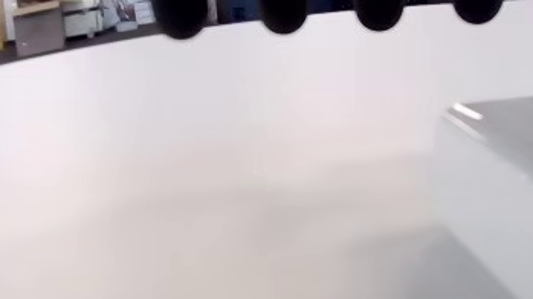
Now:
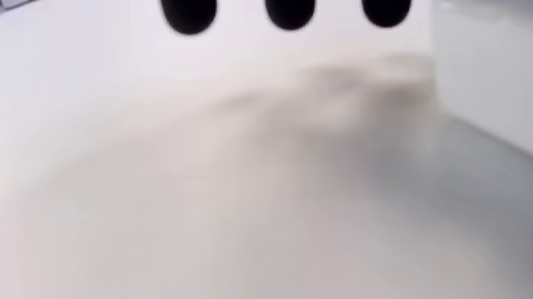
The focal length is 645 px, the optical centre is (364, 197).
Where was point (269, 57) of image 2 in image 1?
[325, 137]
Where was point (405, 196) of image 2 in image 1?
[371, 293]
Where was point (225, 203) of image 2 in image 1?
[222, 270]
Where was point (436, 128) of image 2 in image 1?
[432, 234]
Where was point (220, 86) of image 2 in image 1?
[270, 158]
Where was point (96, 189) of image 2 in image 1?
[127, 235]
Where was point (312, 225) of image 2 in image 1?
out of view
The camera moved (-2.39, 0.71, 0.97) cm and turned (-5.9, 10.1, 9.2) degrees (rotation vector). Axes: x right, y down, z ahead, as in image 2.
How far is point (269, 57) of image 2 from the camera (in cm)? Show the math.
Match in image 1: (325, 137)
Lens distortion: small
Corrected for the turn = (325, 137) rotated by (5.9, -10.1, -9.2) degrees = (192, 83)
Shift in x = 192 - 269 = -77 px
Pixels from centre = 192 - 364 = -172 px
Depth = (focal length · move right - pixels from centre · move ahead) / shift = (645 · (-2.39) - (-172) · 0.97) / (-77) = (-1541.55 - (-166.84)) / (-77) = -1374.71 / (-77) = 17.9 cm
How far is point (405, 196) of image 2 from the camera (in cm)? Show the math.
Match in image 1: (371, 293)
Lens distortion: small
Corrected for the turn = (371, 293) rotated by (5.9, -10.1, -9.2) degrees = (267, 234)
Shift in x = 267 - 405 = -138 px
Pixels from centre = 267 - 364 = -97 px
Depth = (focal length · move right - pixels from centre · move ahead) / shift = (645 · (-2.39) - (-97) · 0.97) / (-138) = (-1541.55 - (-94.09)) / (-138) = -1447.46 / (-138) = 10.5 cm
